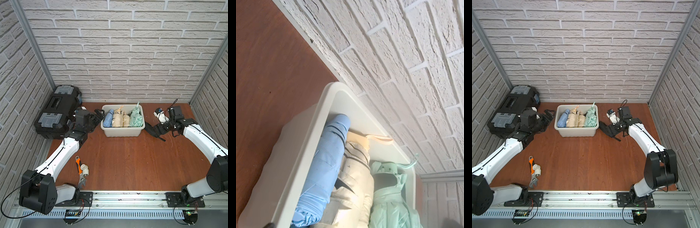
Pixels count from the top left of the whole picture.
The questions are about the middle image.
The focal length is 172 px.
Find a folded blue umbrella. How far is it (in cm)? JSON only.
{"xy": [323, 173], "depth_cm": 19.7}
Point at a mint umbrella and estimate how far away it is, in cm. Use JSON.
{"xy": [391, 223], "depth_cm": 29.9}
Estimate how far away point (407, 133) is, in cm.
68.3
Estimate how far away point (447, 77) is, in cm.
46.0
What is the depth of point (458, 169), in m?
0.823
